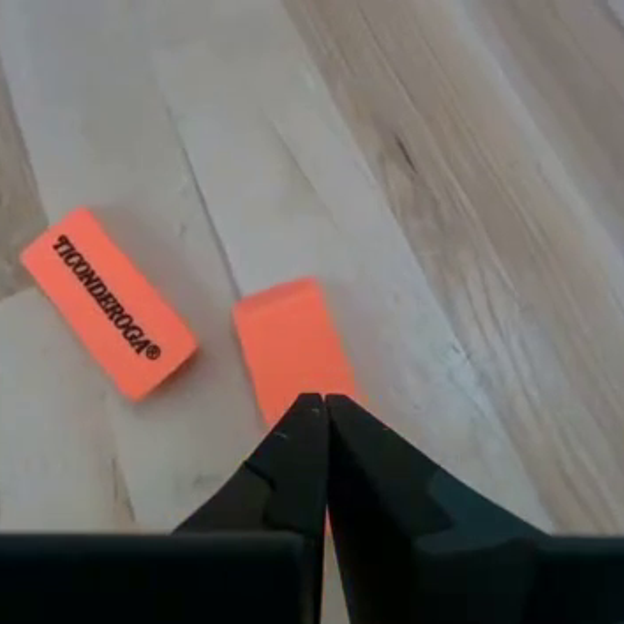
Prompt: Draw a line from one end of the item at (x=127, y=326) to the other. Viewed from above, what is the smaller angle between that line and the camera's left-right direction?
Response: 48°

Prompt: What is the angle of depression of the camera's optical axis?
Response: 73°

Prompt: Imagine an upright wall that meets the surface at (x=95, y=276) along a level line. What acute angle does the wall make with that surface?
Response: 90°

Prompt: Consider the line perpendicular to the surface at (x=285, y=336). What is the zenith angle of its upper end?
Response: 1°

